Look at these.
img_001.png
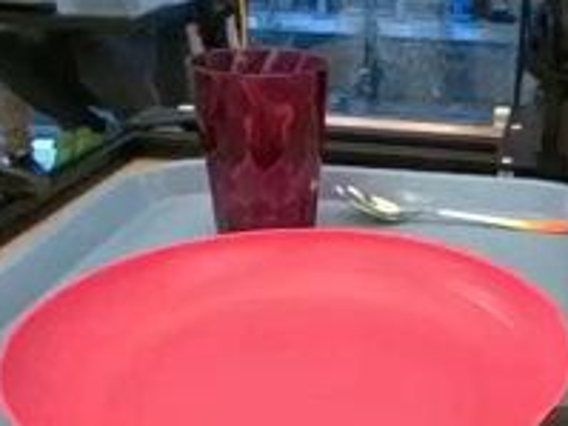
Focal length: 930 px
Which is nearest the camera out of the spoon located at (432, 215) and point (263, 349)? point (263, 349)
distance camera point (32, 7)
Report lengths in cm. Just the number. 214.2
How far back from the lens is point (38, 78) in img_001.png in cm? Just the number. 253.0
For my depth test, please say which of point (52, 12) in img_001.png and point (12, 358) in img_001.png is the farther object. point (52, 12) in img_001.png
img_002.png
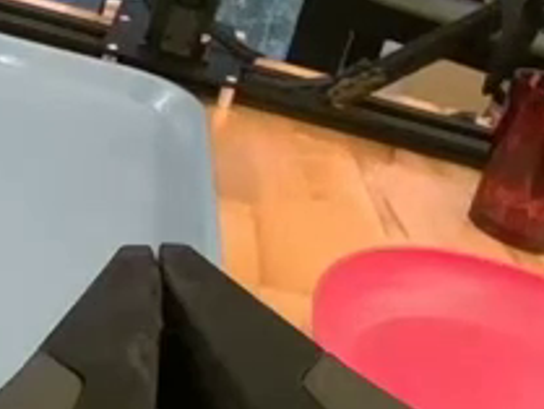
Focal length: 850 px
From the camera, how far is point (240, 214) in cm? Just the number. 58.5
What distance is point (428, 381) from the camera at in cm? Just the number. 46.7
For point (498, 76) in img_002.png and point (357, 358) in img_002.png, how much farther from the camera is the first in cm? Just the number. 21.9
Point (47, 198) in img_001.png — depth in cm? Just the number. 69.5
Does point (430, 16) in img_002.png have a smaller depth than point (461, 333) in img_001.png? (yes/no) No
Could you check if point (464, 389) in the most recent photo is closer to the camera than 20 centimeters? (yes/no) No
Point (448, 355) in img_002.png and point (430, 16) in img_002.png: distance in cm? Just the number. 77.1
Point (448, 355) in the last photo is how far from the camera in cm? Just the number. 49.6
